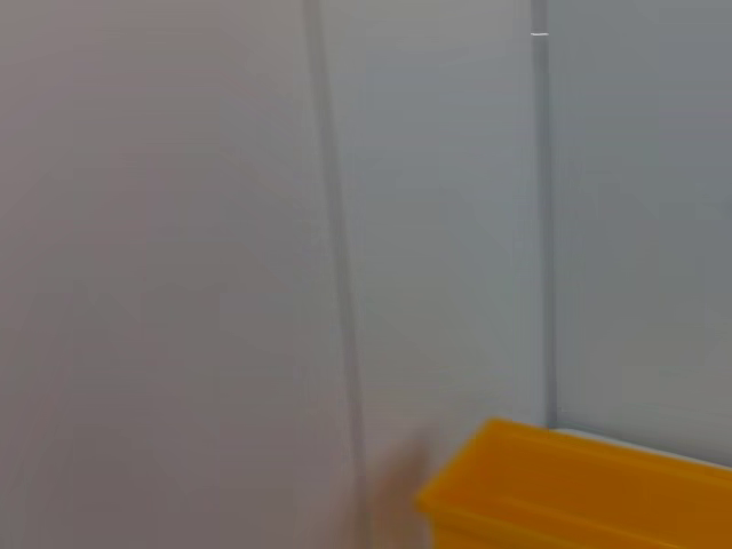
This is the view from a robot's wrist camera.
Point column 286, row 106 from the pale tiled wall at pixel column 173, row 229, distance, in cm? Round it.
My estimate is 12 cm.
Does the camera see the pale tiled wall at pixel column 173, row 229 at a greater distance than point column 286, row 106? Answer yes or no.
No.
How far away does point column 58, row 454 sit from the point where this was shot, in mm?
The camera is 325 mm from point column 58, row 454.
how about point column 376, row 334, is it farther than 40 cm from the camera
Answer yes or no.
Yes.
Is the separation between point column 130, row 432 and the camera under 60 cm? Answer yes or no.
Yes.
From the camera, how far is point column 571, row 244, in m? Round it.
0.75 m, roughly.
